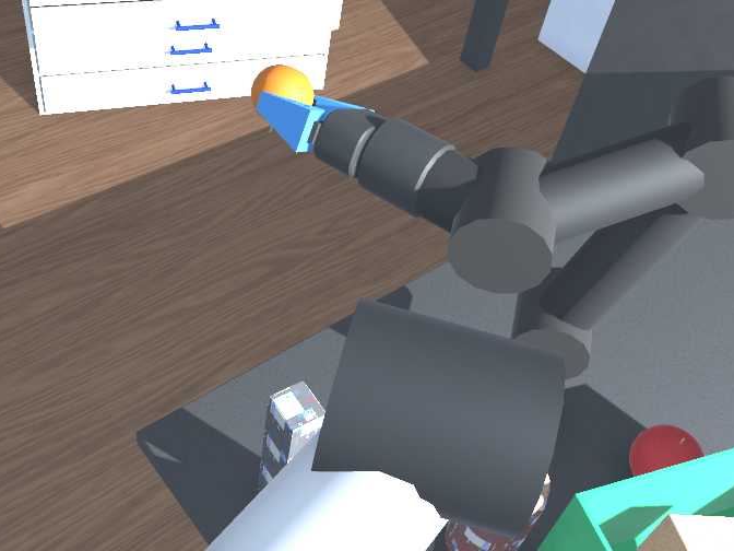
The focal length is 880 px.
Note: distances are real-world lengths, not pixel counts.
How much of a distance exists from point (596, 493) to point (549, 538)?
0.286ft

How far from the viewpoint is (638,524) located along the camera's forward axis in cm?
95.6

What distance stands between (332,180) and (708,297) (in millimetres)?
1264

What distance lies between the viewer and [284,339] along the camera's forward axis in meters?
1.983

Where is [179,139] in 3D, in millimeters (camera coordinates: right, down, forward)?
(-509, -370, 2376)

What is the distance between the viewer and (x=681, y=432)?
1.014m

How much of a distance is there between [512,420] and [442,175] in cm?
36.6

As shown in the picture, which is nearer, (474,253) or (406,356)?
(406,356)

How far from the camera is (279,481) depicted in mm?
435

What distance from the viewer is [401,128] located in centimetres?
76.3

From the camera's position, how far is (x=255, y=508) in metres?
0.433

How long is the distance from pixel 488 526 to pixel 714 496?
655 mm

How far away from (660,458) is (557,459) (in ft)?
0.385

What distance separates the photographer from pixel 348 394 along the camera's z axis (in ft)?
1.317

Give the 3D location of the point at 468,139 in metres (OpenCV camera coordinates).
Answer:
(0.292, -0.394, 2.560)

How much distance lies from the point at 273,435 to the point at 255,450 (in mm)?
149

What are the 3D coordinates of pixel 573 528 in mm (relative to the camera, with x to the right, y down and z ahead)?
(196, 239, 840)

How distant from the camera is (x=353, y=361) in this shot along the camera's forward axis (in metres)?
0.406

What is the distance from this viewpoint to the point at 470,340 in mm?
426
